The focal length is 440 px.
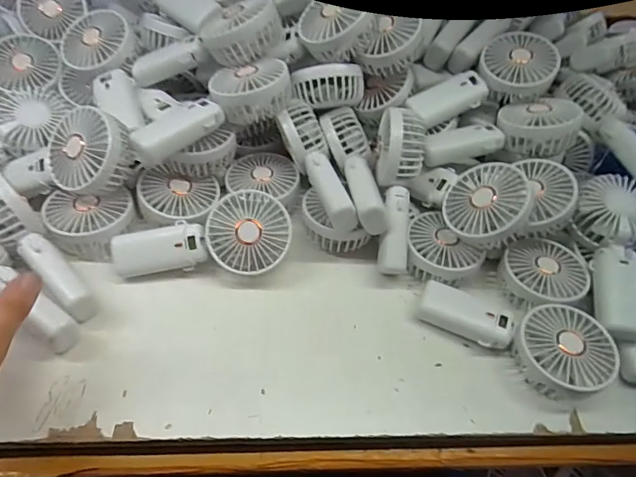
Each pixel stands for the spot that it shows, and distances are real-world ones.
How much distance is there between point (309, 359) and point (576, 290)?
0.29m

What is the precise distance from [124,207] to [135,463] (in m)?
0.25

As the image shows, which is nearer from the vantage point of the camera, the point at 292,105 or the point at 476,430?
the point at 476,430

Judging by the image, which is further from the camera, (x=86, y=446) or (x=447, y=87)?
(x=447, y=87)

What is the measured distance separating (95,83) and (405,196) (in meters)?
0.38

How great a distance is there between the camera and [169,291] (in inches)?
18.06

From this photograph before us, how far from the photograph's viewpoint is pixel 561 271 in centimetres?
46.2

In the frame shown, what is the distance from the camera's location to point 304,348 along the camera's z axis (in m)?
0.43

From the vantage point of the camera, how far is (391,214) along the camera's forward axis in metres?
0.46

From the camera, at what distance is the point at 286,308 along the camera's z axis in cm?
45.1

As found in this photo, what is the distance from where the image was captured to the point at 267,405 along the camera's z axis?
1.283 feet

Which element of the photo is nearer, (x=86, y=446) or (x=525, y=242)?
(x=86, y=446)

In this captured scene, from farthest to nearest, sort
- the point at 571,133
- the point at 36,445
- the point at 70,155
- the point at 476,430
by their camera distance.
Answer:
the point at 571,133 → the point at 70,155 → the point at 476,430 → the point at 36,445

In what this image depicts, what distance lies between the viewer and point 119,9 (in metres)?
0.61

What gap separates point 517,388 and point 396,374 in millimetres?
117

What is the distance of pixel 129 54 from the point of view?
0.53 m

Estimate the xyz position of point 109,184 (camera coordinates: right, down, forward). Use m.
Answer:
(-0.218, -0.056, 0.456)

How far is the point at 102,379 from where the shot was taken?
39.2 centimetres

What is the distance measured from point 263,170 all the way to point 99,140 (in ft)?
0.58

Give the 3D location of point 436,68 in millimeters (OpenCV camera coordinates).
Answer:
(155, -223, 571)

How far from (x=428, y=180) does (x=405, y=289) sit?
130 mm

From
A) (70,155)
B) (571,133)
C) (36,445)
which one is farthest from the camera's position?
(571,133)

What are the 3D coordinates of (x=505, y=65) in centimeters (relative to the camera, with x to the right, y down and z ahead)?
(22.5, -20.8, 52.3)
